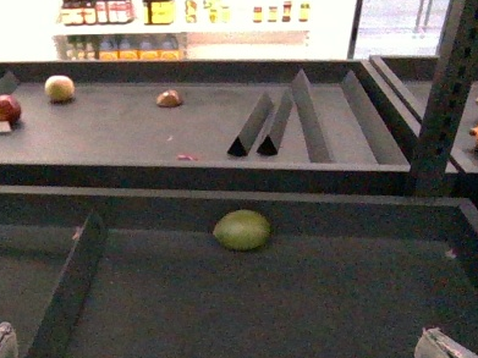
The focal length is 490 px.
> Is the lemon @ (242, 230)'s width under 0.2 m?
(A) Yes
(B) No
(A) Yes
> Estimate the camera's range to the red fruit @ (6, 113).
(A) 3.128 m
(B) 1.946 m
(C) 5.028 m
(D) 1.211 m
(D) 1.211 m
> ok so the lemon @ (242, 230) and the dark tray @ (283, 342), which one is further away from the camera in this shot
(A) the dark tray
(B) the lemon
(B) the lemon
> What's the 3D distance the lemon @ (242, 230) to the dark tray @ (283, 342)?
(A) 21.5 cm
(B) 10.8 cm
(A) 21.5 cm
